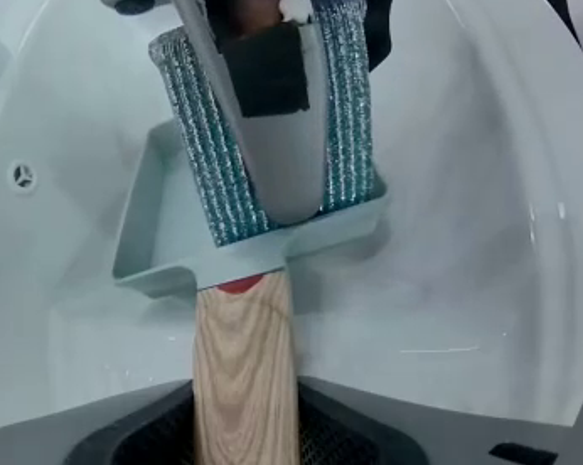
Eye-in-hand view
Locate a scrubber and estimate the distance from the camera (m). (346, 113), 0.095 meters
